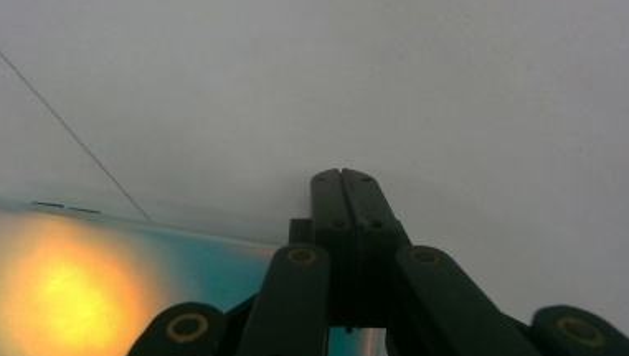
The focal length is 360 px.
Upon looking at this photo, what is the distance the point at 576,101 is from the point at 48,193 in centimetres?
18.1

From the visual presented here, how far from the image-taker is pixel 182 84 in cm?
12.7

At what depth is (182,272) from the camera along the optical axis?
96mm

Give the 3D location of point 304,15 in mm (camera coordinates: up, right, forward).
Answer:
(59, -4, 130)

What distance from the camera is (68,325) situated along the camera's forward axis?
0.310 feet

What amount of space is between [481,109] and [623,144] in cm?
4.6

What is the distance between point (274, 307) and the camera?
57 millimetres

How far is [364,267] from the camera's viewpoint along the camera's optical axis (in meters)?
0.076

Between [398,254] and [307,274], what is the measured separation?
20 millimetres

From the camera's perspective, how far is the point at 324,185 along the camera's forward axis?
92 millimetres

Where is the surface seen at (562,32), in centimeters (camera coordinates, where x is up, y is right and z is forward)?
(5.1, 8.6, 12.6)

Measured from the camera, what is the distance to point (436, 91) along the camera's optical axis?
0.405 feet

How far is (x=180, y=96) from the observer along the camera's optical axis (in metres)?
0.126

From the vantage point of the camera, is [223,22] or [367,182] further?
[223,22]

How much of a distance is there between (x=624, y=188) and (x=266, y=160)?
0.379 feet

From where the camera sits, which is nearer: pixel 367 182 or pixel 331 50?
pixel 367 182

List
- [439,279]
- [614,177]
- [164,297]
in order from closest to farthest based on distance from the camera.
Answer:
[439,279]
[164,297]
[614,177]

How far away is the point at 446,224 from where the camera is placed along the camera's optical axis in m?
0.115

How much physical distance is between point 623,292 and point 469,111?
0.072 m

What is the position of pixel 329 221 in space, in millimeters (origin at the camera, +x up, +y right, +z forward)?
(-9, 3, 78)

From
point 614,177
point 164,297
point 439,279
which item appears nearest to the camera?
point 439,279

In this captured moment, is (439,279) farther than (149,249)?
No

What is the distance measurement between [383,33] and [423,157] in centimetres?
4.7
